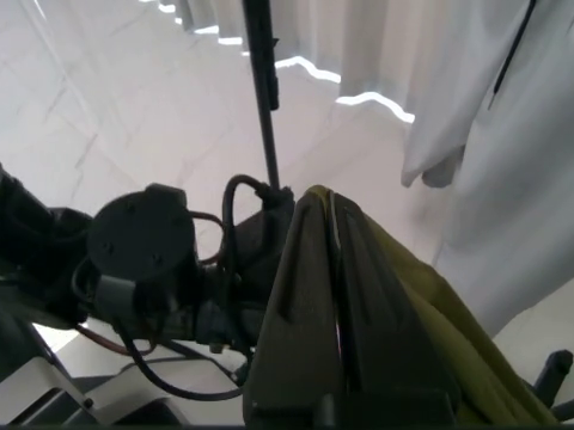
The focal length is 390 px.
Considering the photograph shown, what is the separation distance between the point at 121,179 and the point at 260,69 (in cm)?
81.7

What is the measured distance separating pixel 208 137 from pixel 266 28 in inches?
31.61

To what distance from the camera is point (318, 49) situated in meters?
1.58

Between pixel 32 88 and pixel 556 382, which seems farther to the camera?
pixel 32 88

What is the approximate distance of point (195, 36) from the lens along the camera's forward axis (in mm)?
1890

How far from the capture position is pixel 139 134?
4.828ft

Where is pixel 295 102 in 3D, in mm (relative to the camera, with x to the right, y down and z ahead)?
(33, -443, 1524)

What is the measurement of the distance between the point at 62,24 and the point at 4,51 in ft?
1.07

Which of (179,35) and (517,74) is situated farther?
(179,35)

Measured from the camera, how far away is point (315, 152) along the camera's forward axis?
1.34m

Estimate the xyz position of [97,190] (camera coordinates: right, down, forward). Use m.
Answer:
(-0.637, -0.083, 1.309)

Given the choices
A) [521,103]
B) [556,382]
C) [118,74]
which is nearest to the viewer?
[521,103]

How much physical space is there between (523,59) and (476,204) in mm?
163

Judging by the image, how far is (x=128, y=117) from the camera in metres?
1.54

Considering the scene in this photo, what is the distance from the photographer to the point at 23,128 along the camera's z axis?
1548 millimetres

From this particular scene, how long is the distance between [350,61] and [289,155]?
43.7 centimetres

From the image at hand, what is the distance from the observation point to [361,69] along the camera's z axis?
1.45 m

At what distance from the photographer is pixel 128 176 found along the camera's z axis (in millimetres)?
1339

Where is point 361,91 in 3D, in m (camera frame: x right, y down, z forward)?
(0.288, -0.482, 1.509)

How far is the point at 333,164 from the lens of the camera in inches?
51.25

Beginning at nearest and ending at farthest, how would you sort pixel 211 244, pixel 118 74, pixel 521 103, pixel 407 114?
pixel 521 103, pixel 211 244, pixel 407 114, pixel 118 74

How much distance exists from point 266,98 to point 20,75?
162.5 cm

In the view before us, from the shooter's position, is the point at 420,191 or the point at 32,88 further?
the point at 32,88
